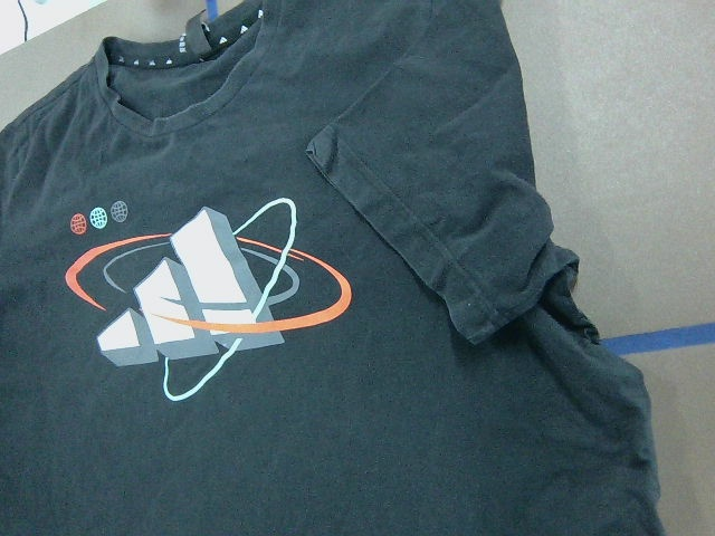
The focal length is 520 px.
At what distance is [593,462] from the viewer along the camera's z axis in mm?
263

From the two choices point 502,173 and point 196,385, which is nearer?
point 502,173

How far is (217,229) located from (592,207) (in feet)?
0.847

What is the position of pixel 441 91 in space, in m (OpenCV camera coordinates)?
(0.054, -0.115, 0.339)

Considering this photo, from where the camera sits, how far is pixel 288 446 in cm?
32.6

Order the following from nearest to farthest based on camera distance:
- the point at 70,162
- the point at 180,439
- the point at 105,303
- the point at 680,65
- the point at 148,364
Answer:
the point at 680,65 < the point at 180,439 < the point at 148,364 < the point at 105,303 < the point at 70,162

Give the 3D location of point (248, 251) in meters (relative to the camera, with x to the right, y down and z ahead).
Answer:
(-0.080, -0.011, 0.374)

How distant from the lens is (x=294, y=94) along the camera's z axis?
0.393 metres

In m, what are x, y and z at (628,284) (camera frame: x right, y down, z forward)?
(0.145, 0.010, 0.279)

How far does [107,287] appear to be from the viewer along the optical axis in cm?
41.8

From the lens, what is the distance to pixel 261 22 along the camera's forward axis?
0.415 m

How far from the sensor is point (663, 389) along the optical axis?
0.262 m

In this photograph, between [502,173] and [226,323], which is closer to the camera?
[502,173]

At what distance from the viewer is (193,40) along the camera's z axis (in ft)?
1.401

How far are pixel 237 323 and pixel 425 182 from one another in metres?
0.163

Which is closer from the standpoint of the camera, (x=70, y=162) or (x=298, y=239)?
(x=298, y=239)

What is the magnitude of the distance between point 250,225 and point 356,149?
0.315 ft

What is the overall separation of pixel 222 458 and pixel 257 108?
0.257m

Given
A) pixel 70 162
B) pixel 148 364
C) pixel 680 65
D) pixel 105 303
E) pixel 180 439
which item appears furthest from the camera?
pixel 70 162

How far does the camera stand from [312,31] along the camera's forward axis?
1.314 feet

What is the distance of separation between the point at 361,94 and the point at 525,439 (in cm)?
25.1

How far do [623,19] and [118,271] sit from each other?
401 mm

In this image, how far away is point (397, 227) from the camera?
13.05 inches
